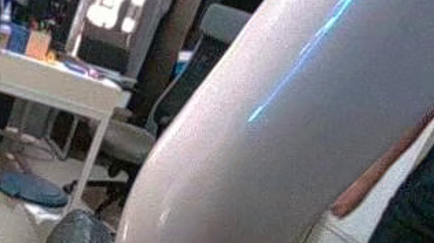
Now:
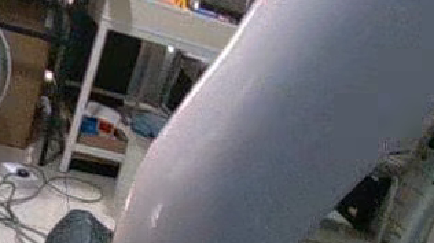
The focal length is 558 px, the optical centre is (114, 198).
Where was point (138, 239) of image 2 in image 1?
moved
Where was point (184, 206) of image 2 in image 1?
moved
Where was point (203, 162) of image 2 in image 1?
moved
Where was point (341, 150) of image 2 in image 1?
on the gripper
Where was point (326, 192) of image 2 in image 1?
on the gripper
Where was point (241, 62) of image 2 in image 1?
on the gripper
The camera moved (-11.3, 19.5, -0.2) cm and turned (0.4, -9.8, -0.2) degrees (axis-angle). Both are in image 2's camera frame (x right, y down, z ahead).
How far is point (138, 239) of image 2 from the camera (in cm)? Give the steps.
Match in image 1: it moved, so can't triangulate
Estimated depth ~ 7.2 cm
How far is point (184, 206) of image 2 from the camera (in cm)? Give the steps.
Match in image 1: it moved, so can't triangulate
Estimated depth ~ 6.7 cm
